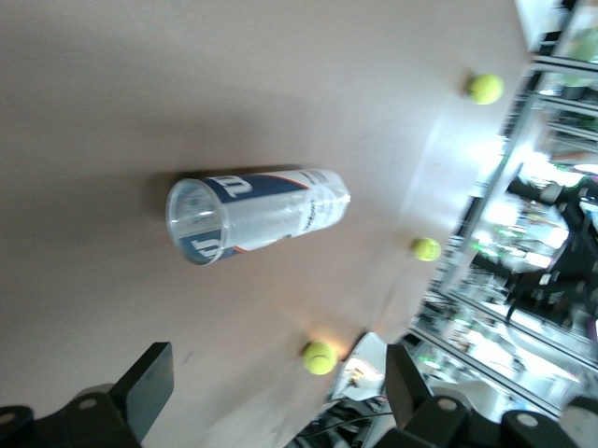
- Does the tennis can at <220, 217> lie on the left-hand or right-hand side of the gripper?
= left
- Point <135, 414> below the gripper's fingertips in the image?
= yes
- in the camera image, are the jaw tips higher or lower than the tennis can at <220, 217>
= lower
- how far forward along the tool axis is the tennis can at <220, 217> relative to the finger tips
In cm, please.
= 13.4
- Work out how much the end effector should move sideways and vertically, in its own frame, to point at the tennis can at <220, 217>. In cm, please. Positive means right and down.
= -5.5, -6.0
